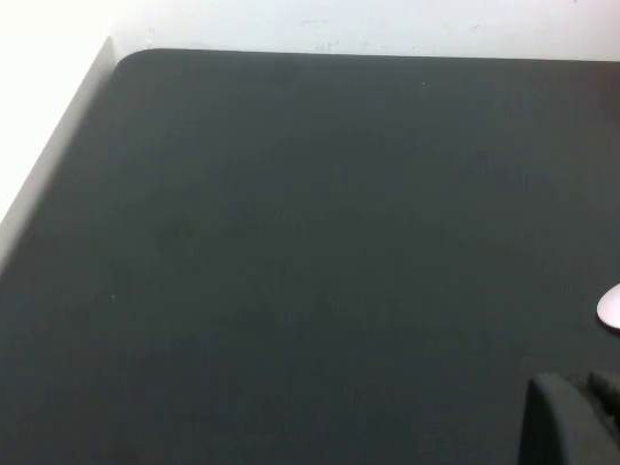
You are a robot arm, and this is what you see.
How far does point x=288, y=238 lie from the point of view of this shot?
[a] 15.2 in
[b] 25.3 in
[a]
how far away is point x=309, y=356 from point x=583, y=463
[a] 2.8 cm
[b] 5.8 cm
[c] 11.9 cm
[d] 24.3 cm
[d]
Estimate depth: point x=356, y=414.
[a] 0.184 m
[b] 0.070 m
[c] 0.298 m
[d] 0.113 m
[c]
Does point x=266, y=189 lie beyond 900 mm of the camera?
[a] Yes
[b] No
[b]
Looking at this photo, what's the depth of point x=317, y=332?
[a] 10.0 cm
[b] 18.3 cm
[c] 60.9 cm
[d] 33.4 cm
[d]
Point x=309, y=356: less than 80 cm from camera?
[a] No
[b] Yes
[b]
